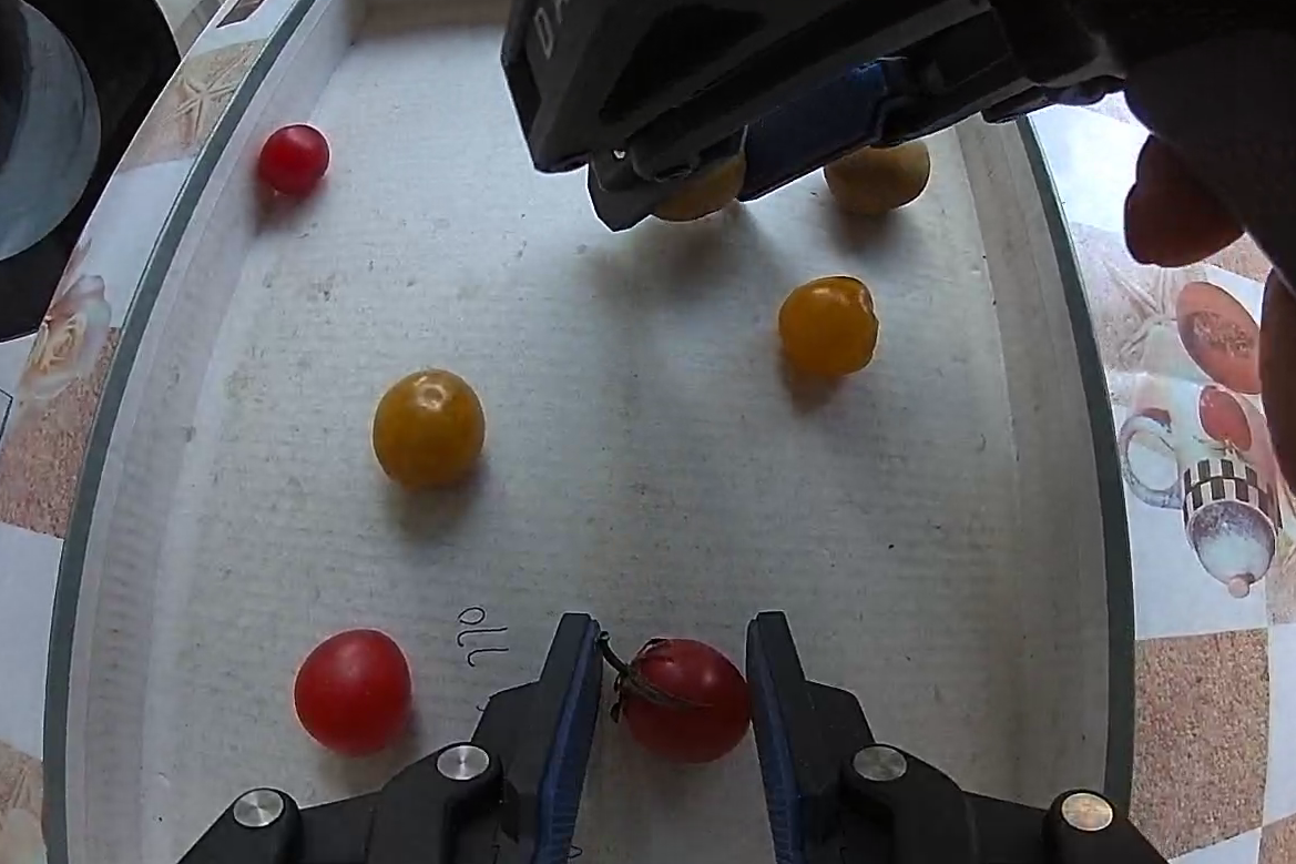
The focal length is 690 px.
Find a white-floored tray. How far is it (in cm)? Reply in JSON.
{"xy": [936, 542], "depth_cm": 14.2}
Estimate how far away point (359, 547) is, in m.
0.133
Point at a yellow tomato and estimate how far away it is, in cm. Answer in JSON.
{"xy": [431, 417], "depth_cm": 12.3}
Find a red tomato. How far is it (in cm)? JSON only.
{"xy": [350, 688], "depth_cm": 10.7}
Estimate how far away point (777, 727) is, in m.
0.087
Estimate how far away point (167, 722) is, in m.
0.117
